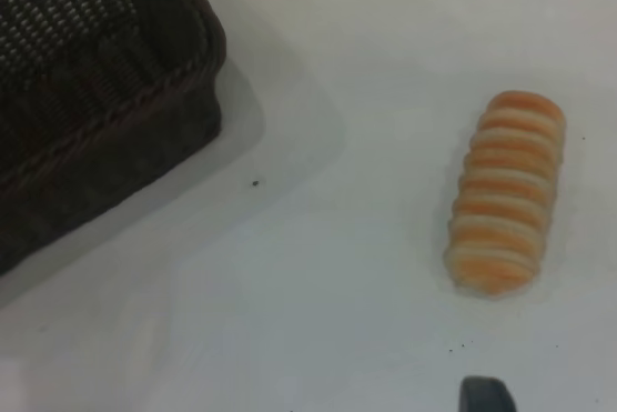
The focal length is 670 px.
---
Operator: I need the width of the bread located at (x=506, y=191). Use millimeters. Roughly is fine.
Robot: 64 millimeters.
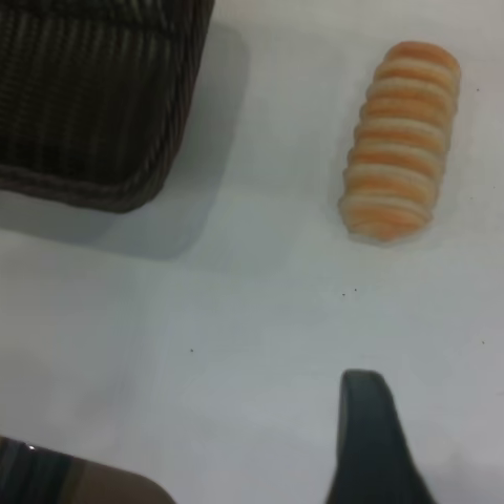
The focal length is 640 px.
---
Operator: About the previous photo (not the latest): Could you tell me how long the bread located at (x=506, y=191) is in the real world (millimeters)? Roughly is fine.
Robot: 144 millimeters.
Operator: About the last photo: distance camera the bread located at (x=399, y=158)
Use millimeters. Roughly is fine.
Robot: 421 millimeters.
